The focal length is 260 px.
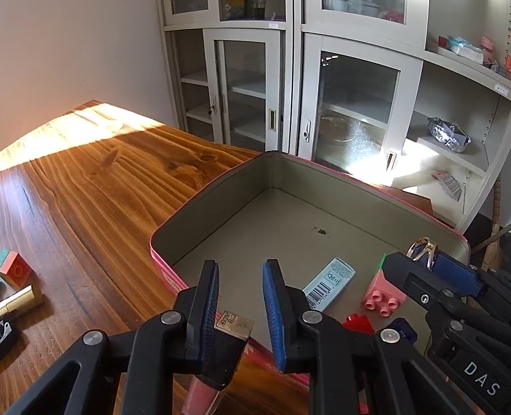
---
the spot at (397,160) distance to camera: 84.6 centimeters
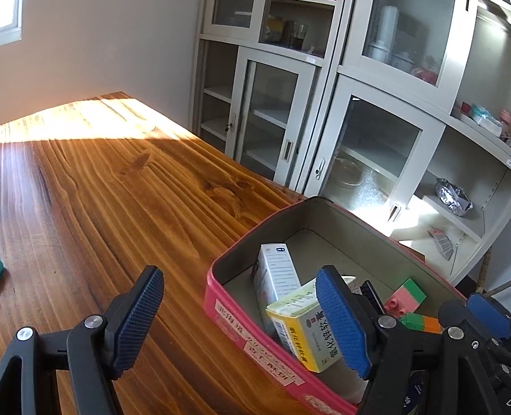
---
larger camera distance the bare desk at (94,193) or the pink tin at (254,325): the bare desk
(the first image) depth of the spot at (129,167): 36.0 centimeters
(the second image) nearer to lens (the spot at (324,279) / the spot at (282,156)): the spot at (324,279)
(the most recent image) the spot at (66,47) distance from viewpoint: 75.7 centimeters
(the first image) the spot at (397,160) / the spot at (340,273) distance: 81.7 centimeters
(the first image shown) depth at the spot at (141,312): 20.0 centimeters
